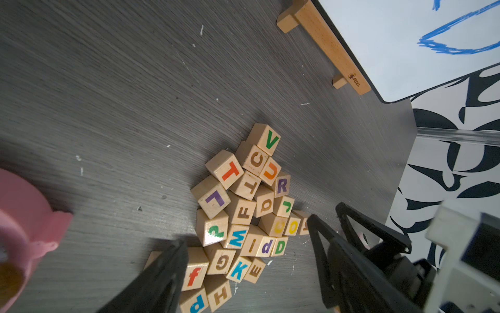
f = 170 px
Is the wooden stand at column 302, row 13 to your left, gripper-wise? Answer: No
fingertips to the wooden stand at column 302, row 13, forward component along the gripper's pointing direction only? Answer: ~17.9 centimetres
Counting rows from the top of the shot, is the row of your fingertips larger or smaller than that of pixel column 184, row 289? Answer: Smaller
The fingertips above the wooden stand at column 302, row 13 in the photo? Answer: No
